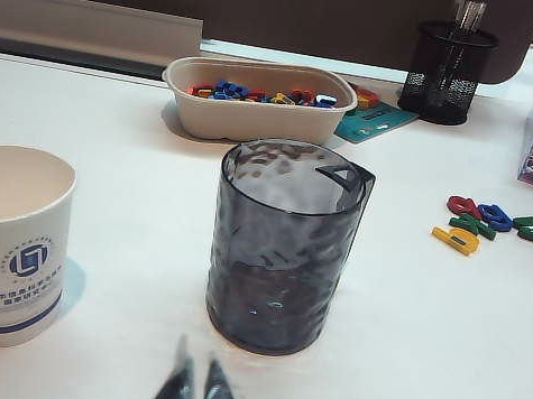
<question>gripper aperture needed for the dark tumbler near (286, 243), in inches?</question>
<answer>2.8 inches wide.</answer>
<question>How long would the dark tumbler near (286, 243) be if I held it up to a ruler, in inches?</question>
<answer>4.7 inches.</answer>
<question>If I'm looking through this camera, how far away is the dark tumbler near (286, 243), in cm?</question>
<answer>The depth is 24.0 centimeters.</answer>
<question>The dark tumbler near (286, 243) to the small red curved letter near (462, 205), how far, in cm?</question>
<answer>Around 25.9 centimeters, point to point.</answer>
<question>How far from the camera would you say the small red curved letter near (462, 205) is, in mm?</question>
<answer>I'd estimate 439 millimeters.</answer>
